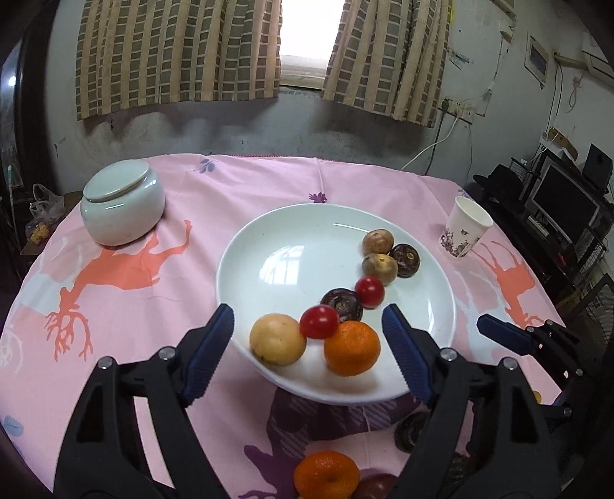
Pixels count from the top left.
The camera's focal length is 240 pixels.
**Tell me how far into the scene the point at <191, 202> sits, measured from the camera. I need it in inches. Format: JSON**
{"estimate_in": 13}

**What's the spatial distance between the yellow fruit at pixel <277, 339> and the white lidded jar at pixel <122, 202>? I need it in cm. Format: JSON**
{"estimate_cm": 25}

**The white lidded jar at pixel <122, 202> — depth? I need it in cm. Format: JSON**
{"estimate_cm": 22}

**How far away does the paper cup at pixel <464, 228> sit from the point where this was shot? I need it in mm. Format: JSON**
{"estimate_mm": 282}

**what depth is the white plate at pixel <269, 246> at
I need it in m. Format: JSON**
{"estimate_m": 0.28}

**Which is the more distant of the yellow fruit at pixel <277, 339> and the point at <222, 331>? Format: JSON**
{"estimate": "yellow fruit at pixel <277, 339>"}

